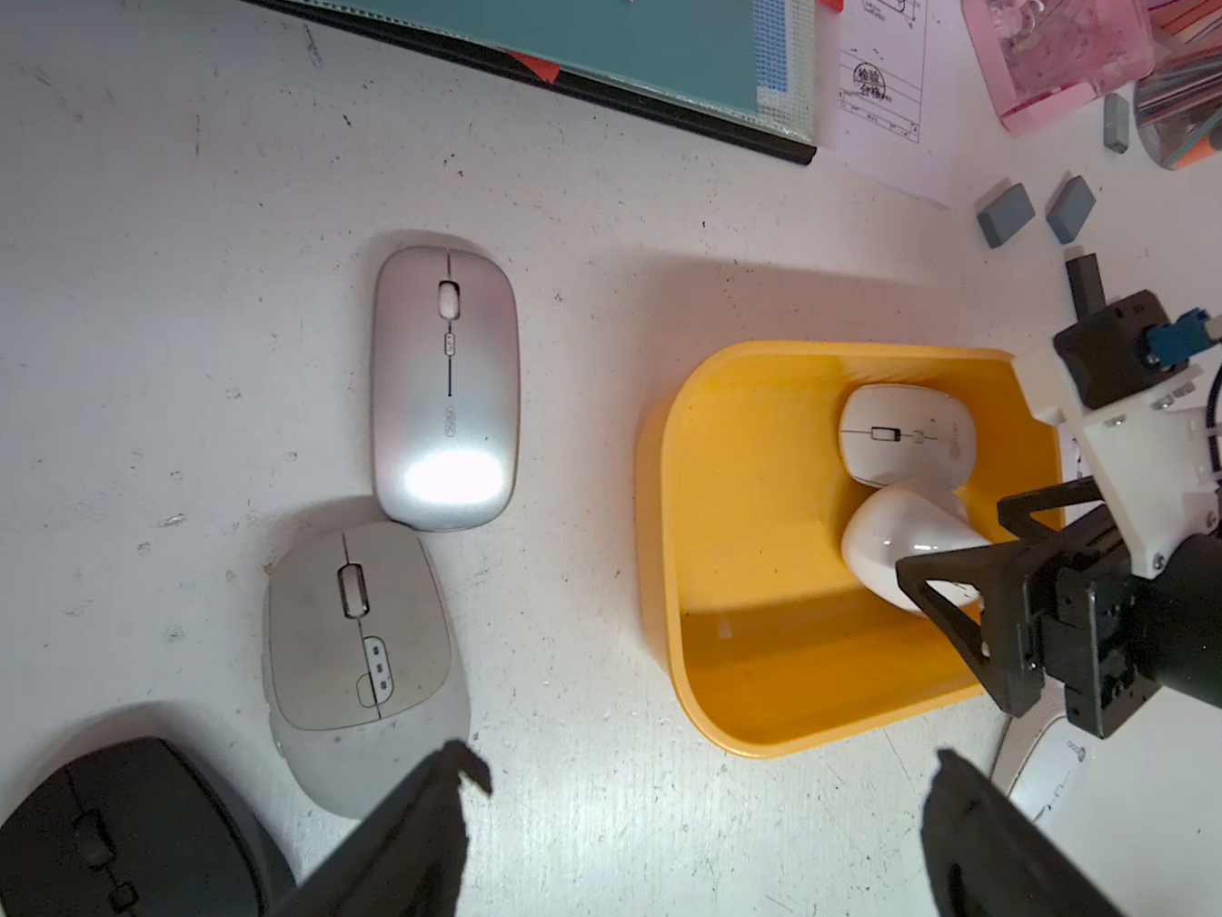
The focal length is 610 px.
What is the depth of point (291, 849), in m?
0.235
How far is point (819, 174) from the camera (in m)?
0.359
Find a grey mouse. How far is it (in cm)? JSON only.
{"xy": [445, 354], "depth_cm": 24.5}
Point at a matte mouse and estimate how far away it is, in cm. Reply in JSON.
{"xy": [136, 866], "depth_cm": 19.6}
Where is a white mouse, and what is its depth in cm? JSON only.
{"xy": [360, 665], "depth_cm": 21.6}
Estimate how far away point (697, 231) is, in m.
0.322
